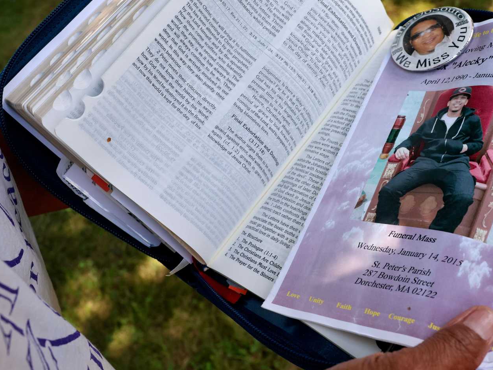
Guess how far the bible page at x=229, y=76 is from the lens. About 0.391 m from the camera.
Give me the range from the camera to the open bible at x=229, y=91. I'd estimate 0.390 m.
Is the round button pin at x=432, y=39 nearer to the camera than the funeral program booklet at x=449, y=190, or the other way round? Going with the funeral program booklet.
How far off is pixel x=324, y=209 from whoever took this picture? It's roughly 0.385 m from the lens.
